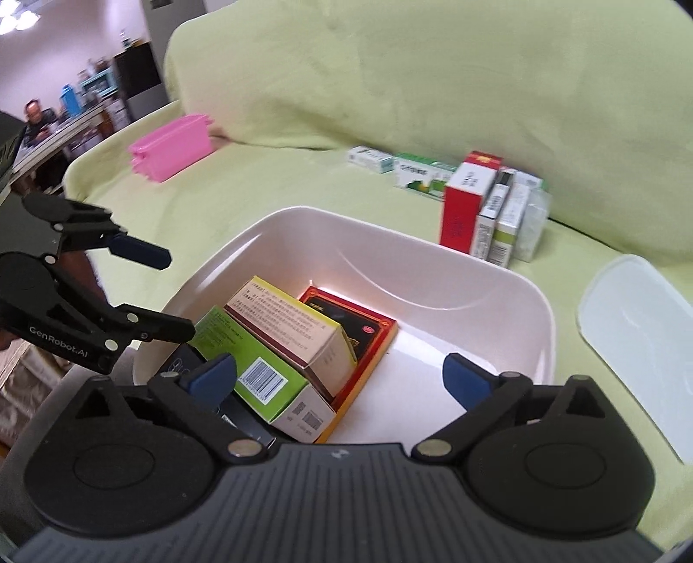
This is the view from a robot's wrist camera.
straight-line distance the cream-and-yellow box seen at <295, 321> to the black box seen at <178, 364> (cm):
10.3
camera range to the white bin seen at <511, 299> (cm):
22.1
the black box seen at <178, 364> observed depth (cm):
23.1
